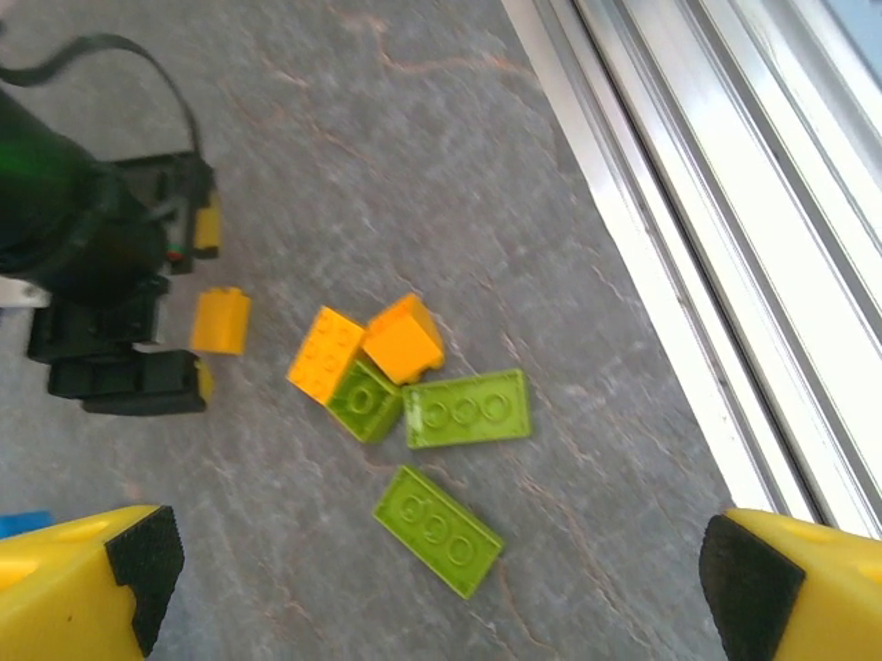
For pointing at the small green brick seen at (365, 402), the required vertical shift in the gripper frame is down.
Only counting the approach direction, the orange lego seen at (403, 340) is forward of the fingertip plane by 18 centimeters.
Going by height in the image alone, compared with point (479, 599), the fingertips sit higher.
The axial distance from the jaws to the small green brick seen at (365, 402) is 18 centimeters.
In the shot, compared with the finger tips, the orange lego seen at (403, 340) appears higher.
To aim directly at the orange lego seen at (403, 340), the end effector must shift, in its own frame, down.
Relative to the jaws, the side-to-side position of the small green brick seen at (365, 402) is 4 centimeters left.
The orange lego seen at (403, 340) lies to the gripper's left.
